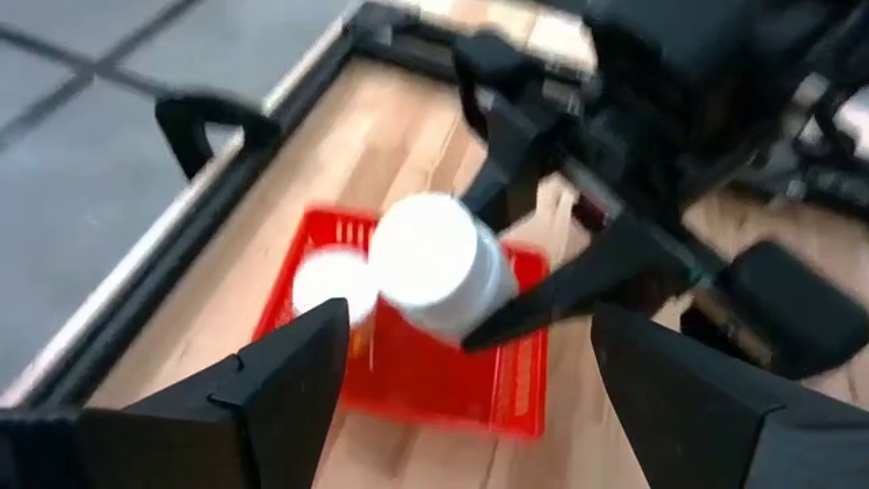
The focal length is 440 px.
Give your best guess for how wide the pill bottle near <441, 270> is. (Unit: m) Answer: 0.048 m
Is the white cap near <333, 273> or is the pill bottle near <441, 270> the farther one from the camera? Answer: the white cap
